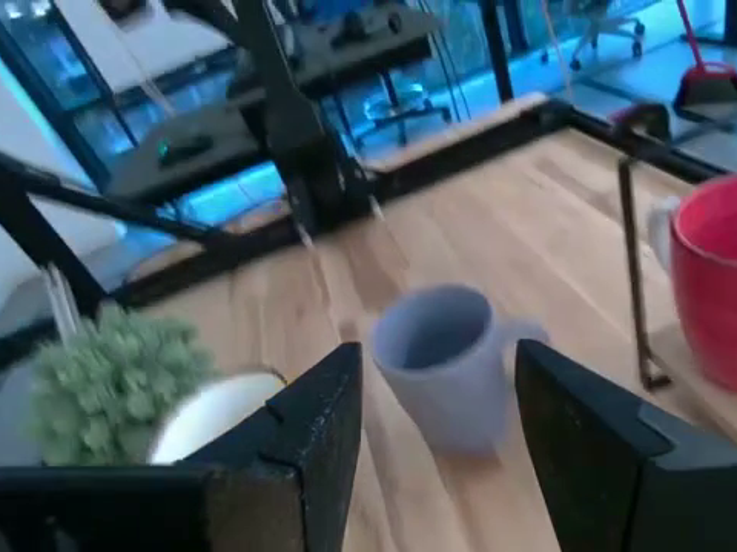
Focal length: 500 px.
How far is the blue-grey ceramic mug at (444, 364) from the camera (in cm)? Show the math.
Actual size: about 10.5 cm
Endpoints: (373, 328), (508, 396)
Size in the image = sqrt((508 - 373)^2 + (396 - 328)^2) = 151 px
Distance from the camera = focal length * actual size / size in the image = 500 * 10.5 / 151 = 34.8 cm
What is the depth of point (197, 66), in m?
2.99
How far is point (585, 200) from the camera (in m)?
0.57
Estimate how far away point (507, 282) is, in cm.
49.9
